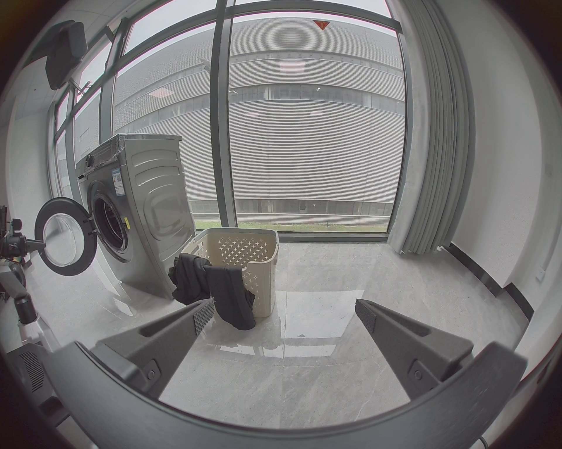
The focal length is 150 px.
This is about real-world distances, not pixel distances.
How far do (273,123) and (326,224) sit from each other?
0.908 m

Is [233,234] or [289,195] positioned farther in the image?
[289,195]

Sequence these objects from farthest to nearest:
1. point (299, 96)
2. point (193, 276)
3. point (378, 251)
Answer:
point (378, 251), point (299, 96), point (193, 276)

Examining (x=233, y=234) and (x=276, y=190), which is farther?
(x=276, y=190)

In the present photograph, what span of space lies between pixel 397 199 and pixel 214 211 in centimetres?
161.3

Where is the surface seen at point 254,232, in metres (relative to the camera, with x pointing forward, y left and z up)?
(0.713, 0.128, -0.040)

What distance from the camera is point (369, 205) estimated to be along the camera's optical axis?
3.956ft

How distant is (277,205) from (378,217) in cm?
91.8

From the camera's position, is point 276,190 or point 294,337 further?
point 276,190

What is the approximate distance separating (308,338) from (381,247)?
997mm

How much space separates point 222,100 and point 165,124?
0.586 m

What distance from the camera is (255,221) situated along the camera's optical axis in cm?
129.7

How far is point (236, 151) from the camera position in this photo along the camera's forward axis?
3.491 feet

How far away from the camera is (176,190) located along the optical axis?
0.713m

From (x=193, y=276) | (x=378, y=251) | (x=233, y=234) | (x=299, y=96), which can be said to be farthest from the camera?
(x=378, y=251)

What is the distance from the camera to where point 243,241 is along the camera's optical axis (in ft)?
2.411

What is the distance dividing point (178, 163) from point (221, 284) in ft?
2.236

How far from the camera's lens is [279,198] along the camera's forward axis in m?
1.208

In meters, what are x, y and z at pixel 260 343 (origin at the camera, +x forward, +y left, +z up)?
(0.524, 0.088, -0.494)

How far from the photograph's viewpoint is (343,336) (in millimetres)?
535

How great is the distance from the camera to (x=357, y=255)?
1.071m

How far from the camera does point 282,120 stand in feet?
3.159

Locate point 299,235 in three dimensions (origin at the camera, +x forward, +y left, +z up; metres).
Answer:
(1.273, -0.150, -0.101)
